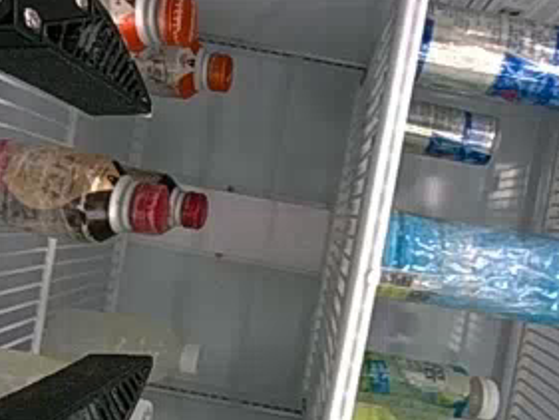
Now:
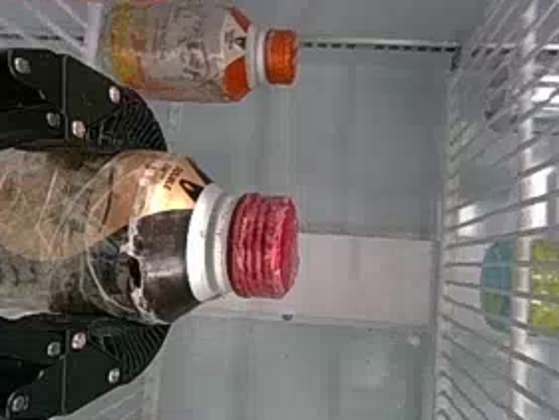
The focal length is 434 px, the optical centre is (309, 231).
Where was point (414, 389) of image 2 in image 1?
[305, 315]
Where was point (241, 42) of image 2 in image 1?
[191, 63]
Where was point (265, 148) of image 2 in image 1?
[215, 125]
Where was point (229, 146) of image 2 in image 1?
[188, 120]
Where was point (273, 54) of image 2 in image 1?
[213, 72]
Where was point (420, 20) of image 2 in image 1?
[335, 48]
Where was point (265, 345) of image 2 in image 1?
[201, 273]
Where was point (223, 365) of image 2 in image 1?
[169, 284]
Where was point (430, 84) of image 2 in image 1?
[346, 92]
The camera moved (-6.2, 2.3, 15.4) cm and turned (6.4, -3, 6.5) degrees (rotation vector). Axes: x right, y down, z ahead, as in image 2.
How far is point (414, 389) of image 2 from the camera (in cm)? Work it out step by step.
Match in image 1: (305, 315)
Lens distortion: small
With the camera's turn undone = (305, 315) rotated by (-6.4, 3, -6.5) degrees = (341, 365)
Parallax in x = 341 - 414 = -73 px
Pixels from centre = 341 - 309 = 32 px
Depth = (focal length * move right - pixels from centre * move ahead) / parallax = (434 * (-6.2) - 32 * 15.4) / (-73) = (-2690.8 - 492.8) / (-73) = -3183.6 / (-73) = 43.6 cm
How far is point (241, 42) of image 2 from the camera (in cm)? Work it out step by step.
Match in image 1: (191, 63)
Lens distortion: small
With the camera's turn undone = (191, 63) rotated by (-6.4, 3, -6.5) degrees = (204, 131)
Parallax in y = 131 - 42 = 89 px
Pixels from centre = 131 - 231 = -100 px
Depth = (focal length * move down - pixels from centre * move ahead) / parallax = (434 * 2.3 - (-100) * 15.4) / 89 = (998.2 - (-1540)) / 89 = 2538.2 / 89 = 28.5 cm
